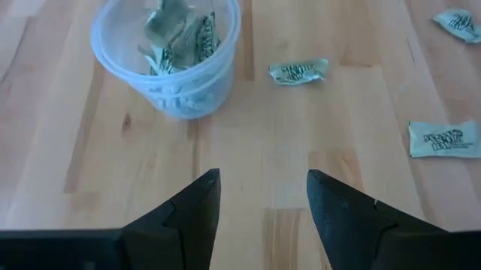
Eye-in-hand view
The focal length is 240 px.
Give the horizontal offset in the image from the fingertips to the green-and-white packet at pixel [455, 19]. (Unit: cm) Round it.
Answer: 22 centimetres right, approximately.
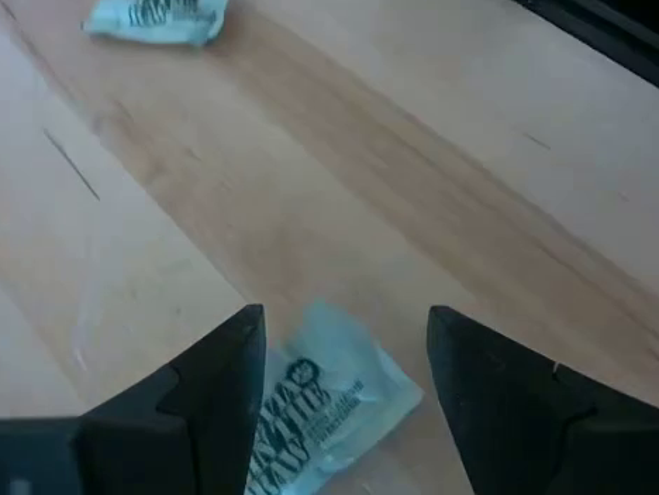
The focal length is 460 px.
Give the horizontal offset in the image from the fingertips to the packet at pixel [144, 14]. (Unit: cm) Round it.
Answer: 7 centimetres left, approximately.
